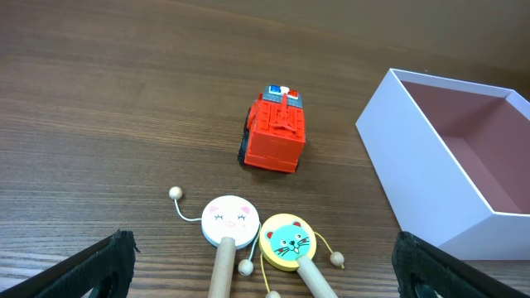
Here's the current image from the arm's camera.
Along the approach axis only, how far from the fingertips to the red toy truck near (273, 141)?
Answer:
~5.7 in
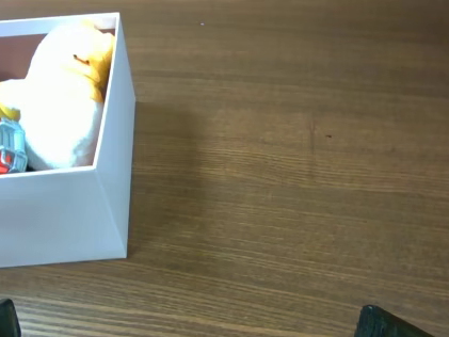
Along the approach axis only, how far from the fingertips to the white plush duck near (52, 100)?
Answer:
~7.1 in
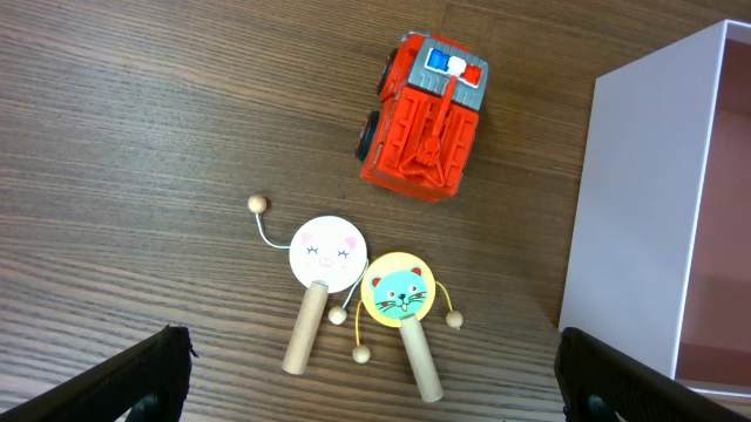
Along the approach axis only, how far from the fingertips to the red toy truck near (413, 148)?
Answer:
~4.7 in
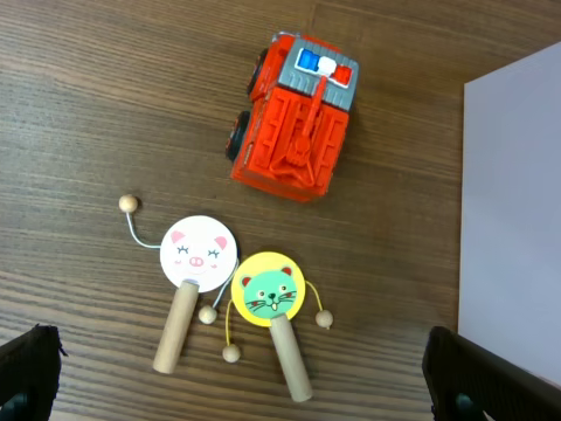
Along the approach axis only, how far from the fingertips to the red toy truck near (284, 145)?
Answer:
~4.8 in
